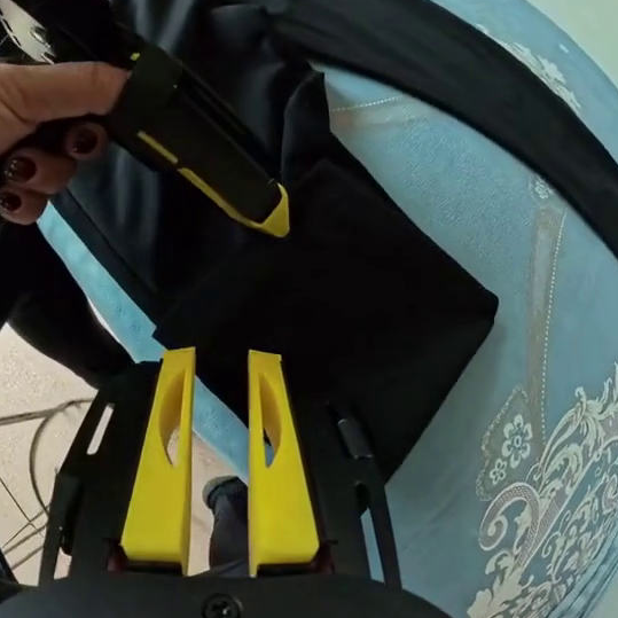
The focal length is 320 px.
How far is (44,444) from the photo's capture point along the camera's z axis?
572mm

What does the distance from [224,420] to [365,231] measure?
5.61 inches

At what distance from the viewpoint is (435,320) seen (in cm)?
19.8

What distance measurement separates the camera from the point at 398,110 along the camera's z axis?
26.3 centimetres

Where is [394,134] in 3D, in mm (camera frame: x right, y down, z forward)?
(78, -146, 255)

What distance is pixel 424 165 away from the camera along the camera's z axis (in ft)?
0.827

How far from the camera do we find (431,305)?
0.199 meters

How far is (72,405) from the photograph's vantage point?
0.607 metres

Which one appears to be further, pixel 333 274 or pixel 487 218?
pixel 487 218

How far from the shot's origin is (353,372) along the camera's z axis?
7.27 inches

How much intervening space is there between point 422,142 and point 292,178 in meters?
0.133

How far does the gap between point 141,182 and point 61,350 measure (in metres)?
0.323

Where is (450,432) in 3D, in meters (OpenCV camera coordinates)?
(0.101, 0.079, 0.204)

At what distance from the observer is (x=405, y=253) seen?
0.199m

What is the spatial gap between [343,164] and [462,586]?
12.97 inches

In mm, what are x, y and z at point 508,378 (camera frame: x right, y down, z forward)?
(155, 46, 223)

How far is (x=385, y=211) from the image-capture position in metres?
0.201

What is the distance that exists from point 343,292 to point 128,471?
151 millimetres

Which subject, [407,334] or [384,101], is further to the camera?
[384,101]

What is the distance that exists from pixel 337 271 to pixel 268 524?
0.492 feet

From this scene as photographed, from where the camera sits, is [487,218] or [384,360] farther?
[487,218]
